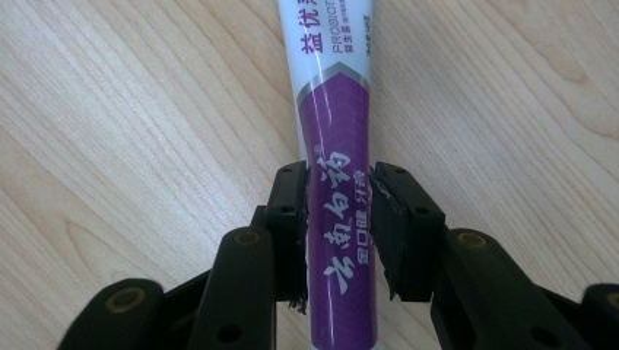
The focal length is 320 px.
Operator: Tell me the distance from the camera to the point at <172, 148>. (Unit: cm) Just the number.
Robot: 14.1
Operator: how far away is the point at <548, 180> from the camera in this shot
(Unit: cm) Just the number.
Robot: 14.9
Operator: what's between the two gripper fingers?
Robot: a purple and white tube
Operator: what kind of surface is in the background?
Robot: a light wood-grain surface
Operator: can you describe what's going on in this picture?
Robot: a black two-fingered gripper has its jaws on either side of a purple and white tube with chinese writing on it. the tube runs up and down the middle of the view, over a pale wood-grain surface. nothing else is around it.
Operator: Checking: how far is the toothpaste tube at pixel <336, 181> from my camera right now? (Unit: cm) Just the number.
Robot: 11.3
